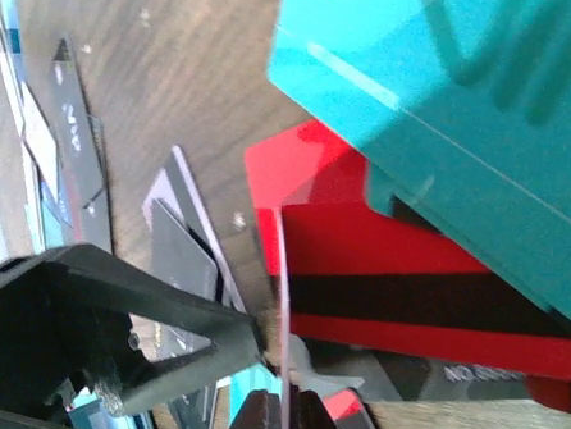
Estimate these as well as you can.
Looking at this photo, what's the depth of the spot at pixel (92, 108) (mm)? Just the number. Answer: 255
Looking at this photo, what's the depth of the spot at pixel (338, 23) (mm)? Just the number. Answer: 102
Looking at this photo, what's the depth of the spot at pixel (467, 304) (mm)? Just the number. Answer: 90
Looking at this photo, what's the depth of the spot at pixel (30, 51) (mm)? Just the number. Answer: 339
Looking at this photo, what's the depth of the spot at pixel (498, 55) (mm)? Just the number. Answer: 76
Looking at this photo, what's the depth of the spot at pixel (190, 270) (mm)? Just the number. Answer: 192
